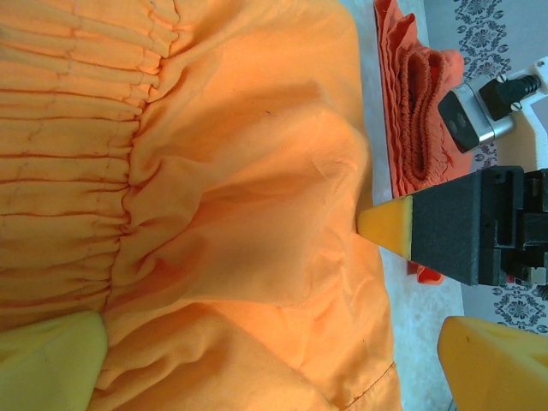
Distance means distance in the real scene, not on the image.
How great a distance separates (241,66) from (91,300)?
0.387ft

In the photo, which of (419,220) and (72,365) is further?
(419,220)

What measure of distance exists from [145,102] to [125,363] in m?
0.09

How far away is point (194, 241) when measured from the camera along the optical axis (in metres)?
0.13

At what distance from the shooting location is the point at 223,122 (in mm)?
148

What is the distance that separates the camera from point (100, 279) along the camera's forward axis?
114 millimetres

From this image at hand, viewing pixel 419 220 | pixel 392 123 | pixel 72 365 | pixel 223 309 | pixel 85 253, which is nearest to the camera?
pixel 72 365

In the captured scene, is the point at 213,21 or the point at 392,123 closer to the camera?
the point at 213,21

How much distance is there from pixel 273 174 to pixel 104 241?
75mm

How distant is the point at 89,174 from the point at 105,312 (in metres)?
0.05

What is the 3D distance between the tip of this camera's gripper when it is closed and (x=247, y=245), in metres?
0.04

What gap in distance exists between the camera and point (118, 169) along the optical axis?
0.12 meters

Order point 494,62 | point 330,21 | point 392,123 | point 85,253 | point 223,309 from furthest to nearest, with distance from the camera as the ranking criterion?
1. point 494,62
2. point 392,123
3. point 330,21
4. point 223,309
5. point 85,253

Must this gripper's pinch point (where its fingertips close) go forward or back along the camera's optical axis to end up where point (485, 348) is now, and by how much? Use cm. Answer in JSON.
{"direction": "back", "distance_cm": 1.8}

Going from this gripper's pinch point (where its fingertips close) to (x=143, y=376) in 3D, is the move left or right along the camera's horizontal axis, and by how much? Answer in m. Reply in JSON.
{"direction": "left", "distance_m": 0.042}

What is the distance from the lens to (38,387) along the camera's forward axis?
70mm

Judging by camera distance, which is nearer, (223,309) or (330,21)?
(223,309)

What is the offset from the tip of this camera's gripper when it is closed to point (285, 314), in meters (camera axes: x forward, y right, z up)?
(0.061, 0.007, -0.015)

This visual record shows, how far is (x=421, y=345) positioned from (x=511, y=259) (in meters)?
0.22

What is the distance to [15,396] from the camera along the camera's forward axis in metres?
0.06

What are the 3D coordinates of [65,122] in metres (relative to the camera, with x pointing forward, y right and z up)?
(0.105, -0.064, 0.027)

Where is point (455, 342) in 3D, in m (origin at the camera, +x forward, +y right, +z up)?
(0.087, 0.049, -0.035)

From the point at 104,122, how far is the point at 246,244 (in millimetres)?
67

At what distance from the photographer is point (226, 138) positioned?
0.466 feet

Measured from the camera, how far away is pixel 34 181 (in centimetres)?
9.6

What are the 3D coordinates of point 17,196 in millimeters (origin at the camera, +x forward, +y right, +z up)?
(93, -70, 3)

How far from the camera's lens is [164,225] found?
0.13 meters
